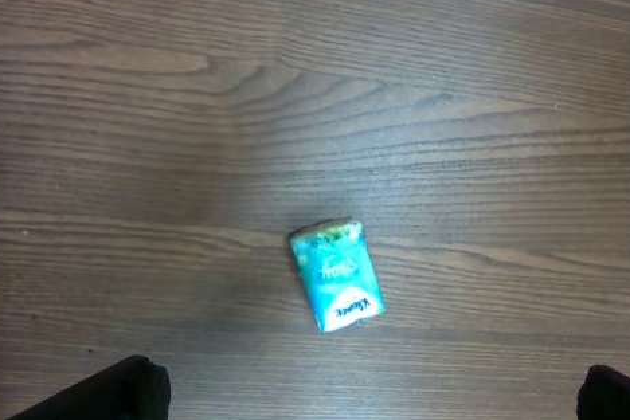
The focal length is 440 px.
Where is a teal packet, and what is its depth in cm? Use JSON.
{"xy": [328, 246], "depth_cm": 30.9}
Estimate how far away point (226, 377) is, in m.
0.34
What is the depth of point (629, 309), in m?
0.39
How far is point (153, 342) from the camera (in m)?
0.32
